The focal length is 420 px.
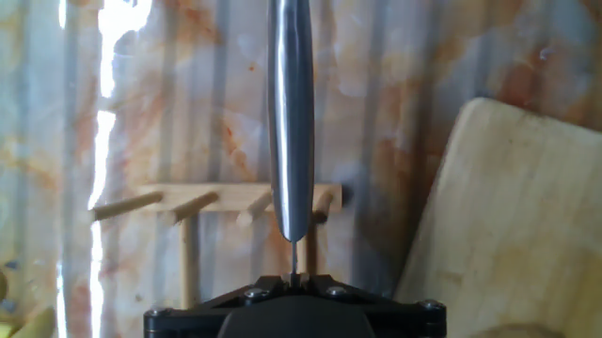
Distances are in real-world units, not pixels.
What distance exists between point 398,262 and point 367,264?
24 mm

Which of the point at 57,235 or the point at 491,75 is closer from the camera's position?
the point at 491,75

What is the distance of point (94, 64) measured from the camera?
0.34m

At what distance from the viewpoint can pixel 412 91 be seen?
325 millimetres

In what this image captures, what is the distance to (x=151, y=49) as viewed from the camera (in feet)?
1.10

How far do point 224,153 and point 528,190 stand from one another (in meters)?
0.23

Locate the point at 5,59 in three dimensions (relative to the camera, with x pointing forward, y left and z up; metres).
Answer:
(0.344, 0.242, 0.086)

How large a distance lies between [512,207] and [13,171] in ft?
1.29

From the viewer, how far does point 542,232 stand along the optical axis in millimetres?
310

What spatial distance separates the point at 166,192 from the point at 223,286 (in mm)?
90

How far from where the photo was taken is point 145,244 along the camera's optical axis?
349 millimetres

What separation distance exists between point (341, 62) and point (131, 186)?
0.20 metres

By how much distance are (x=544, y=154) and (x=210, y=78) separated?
254mm

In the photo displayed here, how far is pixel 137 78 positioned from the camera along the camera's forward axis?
1.109ft

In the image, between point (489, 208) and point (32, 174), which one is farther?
point (32, 174)

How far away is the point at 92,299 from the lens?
0.36 metres

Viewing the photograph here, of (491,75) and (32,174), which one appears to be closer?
(491,75)

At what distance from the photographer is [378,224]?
0.34m

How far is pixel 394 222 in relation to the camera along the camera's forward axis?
13.13 inches

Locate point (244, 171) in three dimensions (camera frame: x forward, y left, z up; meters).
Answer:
(0.338, 0.048, -0.005)

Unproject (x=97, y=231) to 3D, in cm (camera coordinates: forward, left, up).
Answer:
(35.1, 17.0, -5.5)
